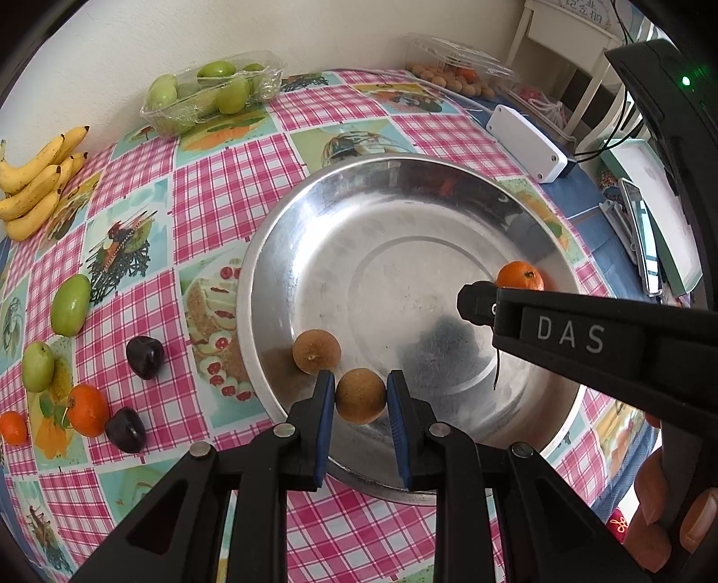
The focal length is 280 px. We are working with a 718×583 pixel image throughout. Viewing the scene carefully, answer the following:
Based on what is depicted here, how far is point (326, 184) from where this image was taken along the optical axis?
0.175m

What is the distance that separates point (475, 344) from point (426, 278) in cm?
5.6

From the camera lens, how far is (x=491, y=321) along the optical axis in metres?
0.122

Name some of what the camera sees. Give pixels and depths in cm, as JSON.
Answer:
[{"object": "brown fruit", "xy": [361, 396], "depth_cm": 11.5}, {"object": "metal bowl", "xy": [269, 251], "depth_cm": 15.2}]

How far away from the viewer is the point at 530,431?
13.4cm

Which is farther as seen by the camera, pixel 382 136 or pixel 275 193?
pixel 382 136

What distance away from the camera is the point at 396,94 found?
297mm

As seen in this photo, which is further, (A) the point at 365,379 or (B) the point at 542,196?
(B) the point at 542,196

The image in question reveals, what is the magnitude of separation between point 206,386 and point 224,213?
135 millimetres

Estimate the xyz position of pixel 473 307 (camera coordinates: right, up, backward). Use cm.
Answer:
(5.9, 0.0, -13.3)

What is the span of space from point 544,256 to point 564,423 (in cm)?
12.9

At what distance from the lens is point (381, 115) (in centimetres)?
26.5

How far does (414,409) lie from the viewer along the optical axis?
91mm

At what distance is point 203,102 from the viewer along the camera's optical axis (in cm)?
21.3

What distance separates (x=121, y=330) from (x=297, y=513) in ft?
0.577

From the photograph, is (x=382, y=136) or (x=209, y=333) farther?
(x=382, y=136)

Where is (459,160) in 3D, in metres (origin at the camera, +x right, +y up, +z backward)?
(0.108, 0.158, -0.249)

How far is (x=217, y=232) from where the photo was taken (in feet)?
0.615
